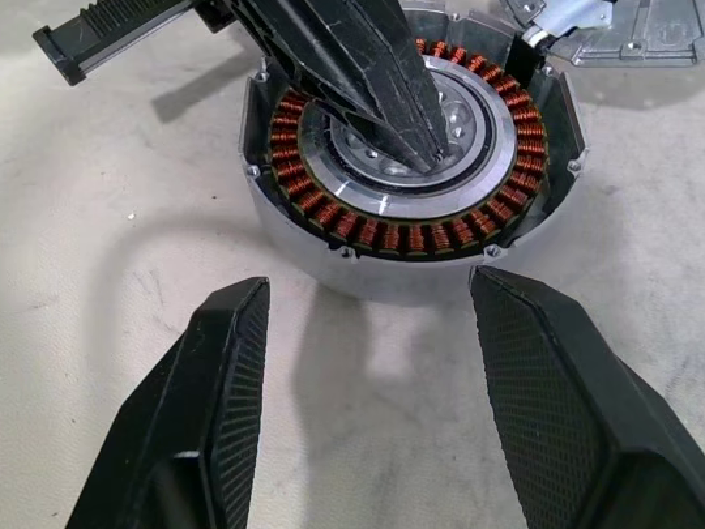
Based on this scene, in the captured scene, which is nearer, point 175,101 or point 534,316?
point 534,316

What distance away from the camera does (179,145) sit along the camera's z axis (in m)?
0.175

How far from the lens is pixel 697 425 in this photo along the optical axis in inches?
5.19

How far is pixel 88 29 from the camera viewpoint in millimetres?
129

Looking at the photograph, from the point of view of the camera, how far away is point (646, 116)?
17.5cm

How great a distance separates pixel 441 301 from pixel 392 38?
6.9cm

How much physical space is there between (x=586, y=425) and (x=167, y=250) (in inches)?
5.02

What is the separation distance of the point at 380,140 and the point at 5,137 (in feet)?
0.473

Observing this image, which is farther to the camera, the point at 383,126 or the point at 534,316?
the point at 383,126

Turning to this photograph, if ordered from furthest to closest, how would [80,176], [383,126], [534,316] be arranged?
[80,176], [383,126], [534,316]

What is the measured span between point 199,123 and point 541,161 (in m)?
0.114

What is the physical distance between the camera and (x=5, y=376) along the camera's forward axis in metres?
0.142

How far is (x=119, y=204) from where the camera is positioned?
0.166 metres

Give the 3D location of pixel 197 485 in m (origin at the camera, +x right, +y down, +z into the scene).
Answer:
(-0.018, 0.026, 0.060)

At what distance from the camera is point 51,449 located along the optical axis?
0.437ft

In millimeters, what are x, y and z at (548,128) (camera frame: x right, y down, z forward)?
(56, -39, 149)

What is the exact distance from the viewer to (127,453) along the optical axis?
6.0cm

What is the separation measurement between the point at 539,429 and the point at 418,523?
6.0 centimetres

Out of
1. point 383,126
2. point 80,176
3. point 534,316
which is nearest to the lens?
point 534,316

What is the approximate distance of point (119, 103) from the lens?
18.6 centimetres

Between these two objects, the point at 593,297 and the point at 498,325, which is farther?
the point at 593,297

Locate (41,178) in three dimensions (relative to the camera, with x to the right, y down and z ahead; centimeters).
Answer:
(-10.8, -3.0, 17.2)

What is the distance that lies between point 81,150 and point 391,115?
118mm
